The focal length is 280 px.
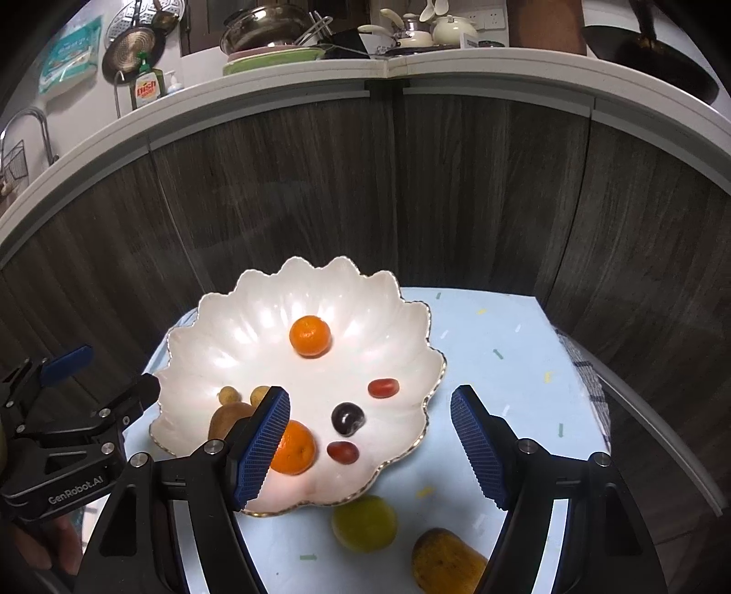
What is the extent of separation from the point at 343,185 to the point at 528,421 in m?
0.490

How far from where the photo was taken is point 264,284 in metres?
0.329

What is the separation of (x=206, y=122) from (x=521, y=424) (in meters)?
0.563

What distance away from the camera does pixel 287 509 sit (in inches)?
5.66

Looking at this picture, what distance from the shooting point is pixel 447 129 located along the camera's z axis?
37.3cm

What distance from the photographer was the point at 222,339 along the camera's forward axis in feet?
0.993

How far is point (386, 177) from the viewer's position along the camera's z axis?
0.540 m

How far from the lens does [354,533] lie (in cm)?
14.9

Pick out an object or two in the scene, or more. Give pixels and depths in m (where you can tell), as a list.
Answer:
- dark plum (347,418): 0.227 m
- yellow-brown fruit (446,560)
- brown kiwi (226,418): 0.193 m
- white scalloped bowl (219,357): 0.296 m
- green-yellow fruit (364,523): 0.151 m
- cloth (503,366): 0.280 m

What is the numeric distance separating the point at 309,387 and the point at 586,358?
1.295 feet

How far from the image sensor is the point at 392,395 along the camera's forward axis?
0.255 m

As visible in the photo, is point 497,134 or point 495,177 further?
point 495,177

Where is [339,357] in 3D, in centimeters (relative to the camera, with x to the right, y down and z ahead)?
(-3.3, 4.6, 30.4)

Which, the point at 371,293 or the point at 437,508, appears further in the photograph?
the point at 371,293

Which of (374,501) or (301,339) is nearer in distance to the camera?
(374,501)

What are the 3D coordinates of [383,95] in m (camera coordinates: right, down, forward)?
(0.027, -0.421, 0.420)

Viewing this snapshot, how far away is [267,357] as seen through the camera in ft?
1.016

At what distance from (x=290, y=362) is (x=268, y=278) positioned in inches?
4.28
